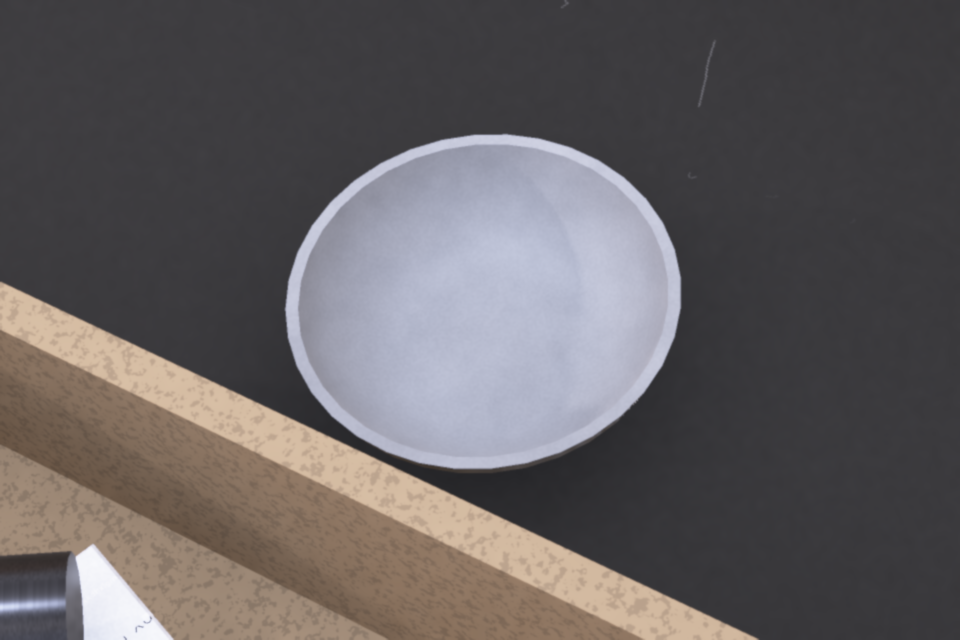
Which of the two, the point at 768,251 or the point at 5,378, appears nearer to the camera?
the point at 5,378

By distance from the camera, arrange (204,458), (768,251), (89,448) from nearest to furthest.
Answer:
(204,458) < (89,448) < (768,251)

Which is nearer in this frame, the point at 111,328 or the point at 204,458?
the point at 204,458

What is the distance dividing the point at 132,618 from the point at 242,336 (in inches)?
4.39

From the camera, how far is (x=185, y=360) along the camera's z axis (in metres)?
0.545

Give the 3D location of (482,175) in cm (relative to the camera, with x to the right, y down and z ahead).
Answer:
(0.1, -3.7, 54.5)

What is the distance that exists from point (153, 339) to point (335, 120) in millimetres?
80

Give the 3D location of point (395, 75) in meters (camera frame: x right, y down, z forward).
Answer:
(-0.023, -0.067, 0.588)

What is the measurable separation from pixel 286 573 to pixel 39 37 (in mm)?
193

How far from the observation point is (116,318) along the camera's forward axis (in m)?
0.553

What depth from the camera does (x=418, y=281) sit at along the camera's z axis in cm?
54.6

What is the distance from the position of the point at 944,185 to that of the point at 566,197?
9.8cm

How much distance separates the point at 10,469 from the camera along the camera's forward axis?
20.81 inches

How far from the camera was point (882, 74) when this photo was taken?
1.883 ft

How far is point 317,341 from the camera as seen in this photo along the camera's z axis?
0.522 meters

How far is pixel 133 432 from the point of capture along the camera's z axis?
1.550 feet

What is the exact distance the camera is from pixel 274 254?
0.560 m

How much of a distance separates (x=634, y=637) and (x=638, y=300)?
13.0 cm

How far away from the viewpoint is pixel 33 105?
59.3 centimetres

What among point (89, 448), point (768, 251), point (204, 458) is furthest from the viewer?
point (768, 251)

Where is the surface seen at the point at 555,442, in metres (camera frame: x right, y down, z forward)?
(0.017, 0.028, 0.493)

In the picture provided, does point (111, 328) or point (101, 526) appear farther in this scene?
point (111, 328)

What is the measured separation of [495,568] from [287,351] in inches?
5.36
